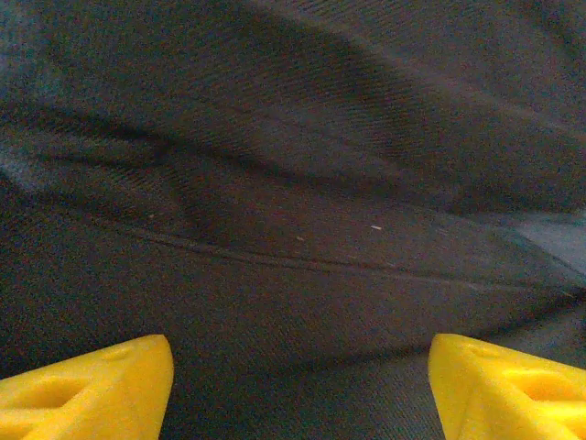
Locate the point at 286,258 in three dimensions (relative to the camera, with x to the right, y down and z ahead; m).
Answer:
(-0.002, 0.013, 0.112)

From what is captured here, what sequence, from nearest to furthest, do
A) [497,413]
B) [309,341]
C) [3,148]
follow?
1. [497,413]
2. [3,148]
3. [309,341]

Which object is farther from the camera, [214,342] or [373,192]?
[373,192]

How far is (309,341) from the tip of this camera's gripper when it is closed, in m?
0.019

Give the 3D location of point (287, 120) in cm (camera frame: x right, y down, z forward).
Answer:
(-0.2, -2.8, 10.2)

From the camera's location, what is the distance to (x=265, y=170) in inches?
4.25

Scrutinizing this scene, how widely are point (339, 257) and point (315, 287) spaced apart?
1.3cm

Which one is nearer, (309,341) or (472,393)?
(472,393)

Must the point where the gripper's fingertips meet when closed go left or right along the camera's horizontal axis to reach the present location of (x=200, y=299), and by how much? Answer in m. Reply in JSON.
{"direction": "left", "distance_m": 0.028}

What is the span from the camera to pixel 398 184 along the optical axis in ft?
0.407

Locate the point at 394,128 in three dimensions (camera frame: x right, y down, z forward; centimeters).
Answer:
(3.1, -2.8, 11.1)

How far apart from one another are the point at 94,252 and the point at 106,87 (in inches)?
1.66

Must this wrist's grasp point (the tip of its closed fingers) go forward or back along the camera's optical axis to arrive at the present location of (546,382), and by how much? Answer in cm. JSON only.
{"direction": "back", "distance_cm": 2.3}

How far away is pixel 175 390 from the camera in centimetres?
9.8

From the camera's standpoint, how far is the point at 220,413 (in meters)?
0.101

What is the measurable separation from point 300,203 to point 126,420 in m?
0.072

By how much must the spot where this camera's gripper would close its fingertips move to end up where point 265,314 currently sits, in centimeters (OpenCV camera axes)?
(-1.0, -0.6, 1.4)

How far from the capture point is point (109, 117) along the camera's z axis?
90 millimetres

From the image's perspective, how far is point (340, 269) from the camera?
0.386 ft

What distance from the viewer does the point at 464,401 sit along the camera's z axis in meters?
0.075

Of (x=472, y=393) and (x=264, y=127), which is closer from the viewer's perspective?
(x=472, y=393)

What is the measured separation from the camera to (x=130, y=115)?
0.299 feet

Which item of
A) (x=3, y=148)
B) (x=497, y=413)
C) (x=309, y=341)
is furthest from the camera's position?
(x=309, y=341)

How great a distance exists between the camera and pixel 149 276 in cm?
9.7

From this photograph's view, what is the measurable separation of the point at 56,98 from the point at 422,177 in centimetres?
11.1

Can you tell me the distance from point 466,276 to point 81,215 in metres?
0.130

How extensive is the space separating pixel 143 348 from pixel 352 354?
65 millimetres
